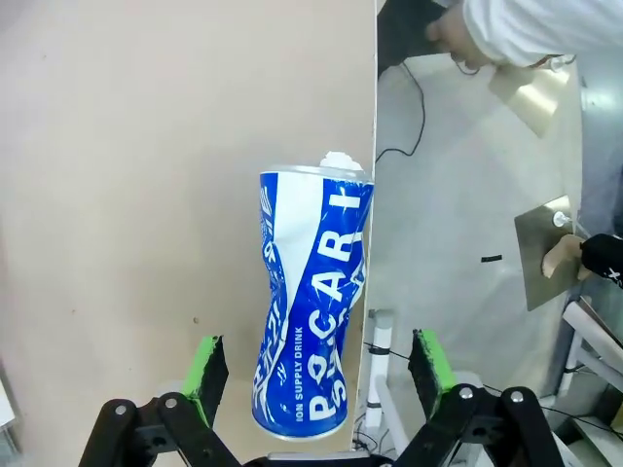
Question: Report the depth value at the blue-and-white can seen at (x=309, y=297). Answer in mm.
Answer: 143 millimeters

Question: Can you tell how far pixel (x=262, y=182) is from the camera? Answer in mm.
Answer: 138 millimeters

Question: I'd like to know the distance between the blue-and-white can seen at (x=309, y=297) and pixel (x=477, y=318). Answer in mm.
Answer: 1179 millimeters

